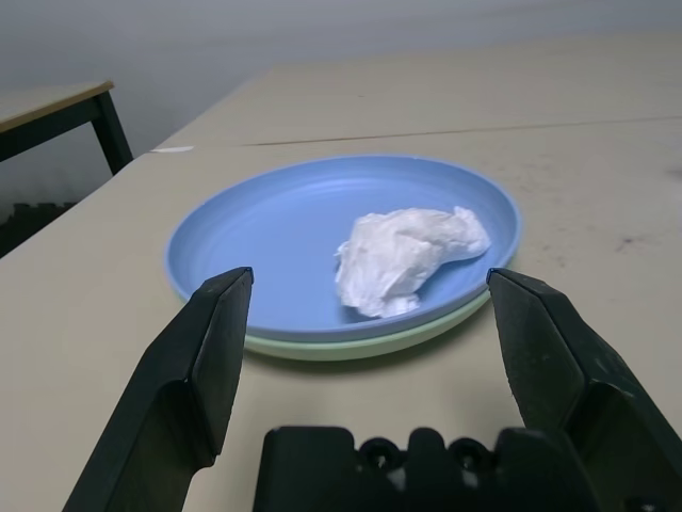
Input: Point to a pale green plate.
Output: (352, 344)
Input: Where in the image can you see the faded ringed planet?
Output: not in view
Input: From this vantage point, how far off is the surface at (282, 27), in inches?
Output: 51.1 inches
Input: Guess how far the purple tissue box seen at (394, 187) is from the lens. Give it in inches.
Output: not in this picture
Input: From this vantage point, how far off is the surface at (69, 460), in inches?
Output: 6.3 inches
